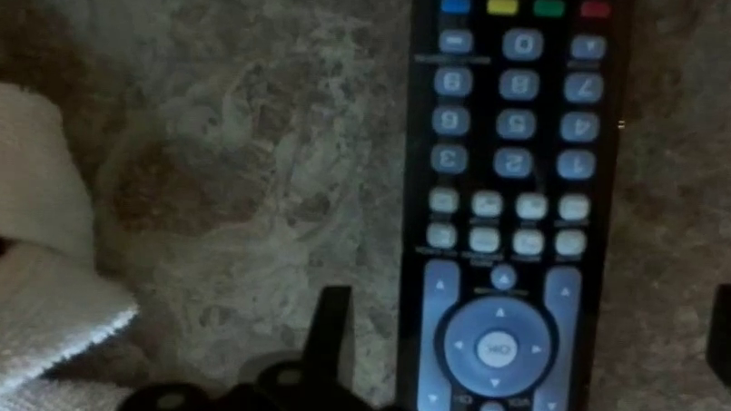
### please estimate depth for the spot at pixel x=28, y=285
(Unit: millimetres)
137

### please estimate depth for the spot at pixel x=243, y=57
(Unit: millimetres)
171

### please estimate depth for the spot at pixel x=434, y=325
(Unit: millimetres)
139

### please estimate depth for the spot at pixel x=568, y=248
(Unit: millimetres)
132

### please estimate depth for the spot at pixel x=696, y=321
(Unit: millimetres)
171

